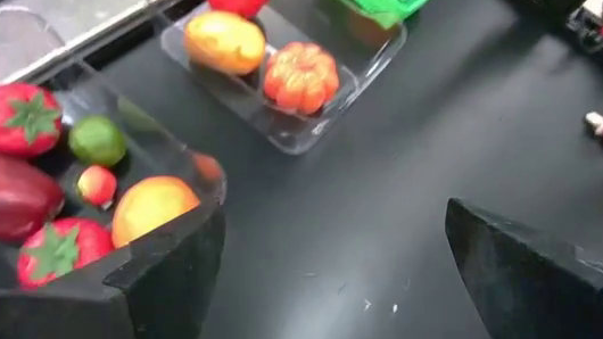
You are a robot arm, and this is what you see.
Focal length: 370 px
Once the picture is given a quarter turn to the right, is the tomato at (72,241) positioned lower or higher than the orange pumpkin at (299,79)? Higher.
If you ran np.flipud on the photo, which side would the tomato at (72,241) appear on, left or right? Left.
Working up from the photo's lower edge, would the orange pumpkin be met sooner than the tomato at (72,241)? No.
